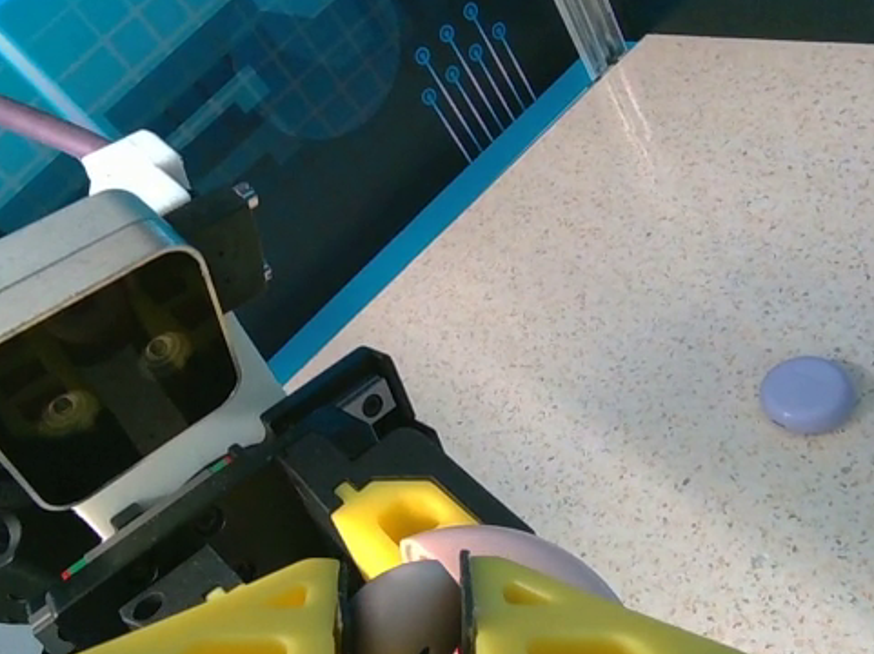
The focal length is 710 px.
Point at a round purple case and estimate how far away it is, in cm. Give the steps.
Location: (809, 395)
Opposite edges: (809, 356), (809, 433)
Size in pixels = 433 − 356 = 77 px
Real size ≈ 4.7 cm
Distance from the camera = focal length × real size / size in pixels = 710 × 4.7 / 77 = 43.3 cm
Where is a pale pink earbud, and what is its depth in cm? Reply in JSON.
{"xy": [406, 627], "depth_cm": 8.1}
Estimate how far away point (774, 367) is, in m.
0.434
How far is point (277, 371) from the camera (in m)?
0.785
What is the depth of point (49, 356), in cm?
10.8
